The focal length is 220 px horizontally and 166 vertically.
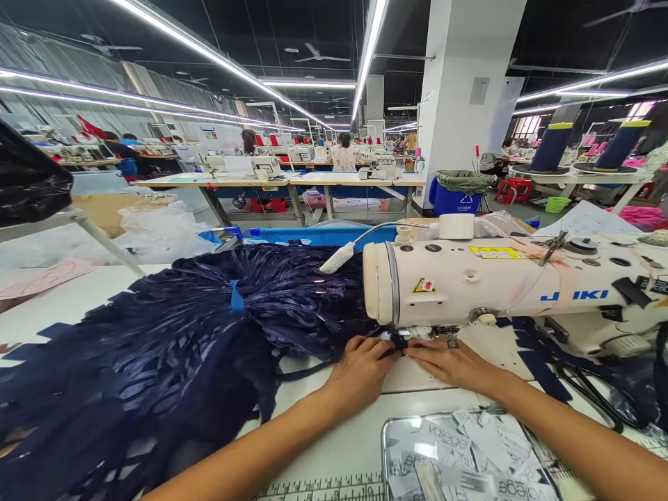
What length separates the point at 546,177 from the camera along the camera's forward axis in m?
0.39

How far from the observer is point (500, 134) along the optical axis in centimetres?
212.9

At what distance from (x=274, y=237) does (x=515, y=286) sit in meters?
0.85

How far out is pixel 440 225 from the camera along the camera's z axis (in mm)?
251

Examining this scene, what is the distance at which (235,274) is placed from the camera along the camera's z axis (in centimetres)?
49.5

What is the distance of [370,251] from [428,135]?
274.1cm

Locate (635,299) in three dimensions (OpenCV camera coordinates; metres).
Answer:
(0.295, 0.065, 0.157)

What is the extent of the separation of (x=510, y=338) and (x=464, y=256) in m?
0.28

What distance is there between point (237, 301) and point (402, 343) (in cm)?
27.5

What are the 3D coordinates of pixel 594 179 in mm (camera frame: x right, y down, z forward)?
(567, -209, 370)

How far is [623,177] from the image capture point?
1.165ft

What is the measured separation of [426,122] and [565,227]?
7.719 feet

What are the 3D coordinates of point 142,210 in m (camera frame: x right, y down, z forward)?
(-0.489, -0.139, 0.712)

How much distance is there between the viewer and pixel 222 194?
225.6 centimetres

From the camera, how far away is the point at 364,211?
2418 millimetres

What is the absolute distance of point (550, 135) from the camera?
0.34 meters

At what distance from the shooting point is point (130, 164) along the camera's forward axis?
4.77 meters
